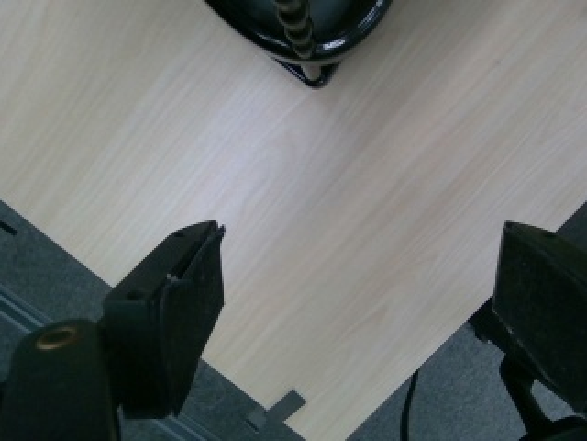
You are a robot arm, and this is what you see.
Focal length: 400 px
Depth estimate for the spot at pixel <215, 41>, please. -> Approx. 361 millimeters
Depth estimate for the spot at pixel <290, 118>, please. -> Approx. 367 millimeters
Depth estimate for the spot at pixel <575, 305>, please. -> Approx. 68 millimeters
Depth estimate for the spot at pixel <483, 96>, please. -> Approx. 347 millimeters
Depth estimate for the spot at pixel <543, 188>, please. -> Approx. 355 millimeters
Depth estimate for the spot at pixel <342, 195>, please. -> Approx. 376 millimeters
Is the spot at pixel <169, 160> less than 810 millimeters away from where the picture was taken? (yes/no) -> Yes
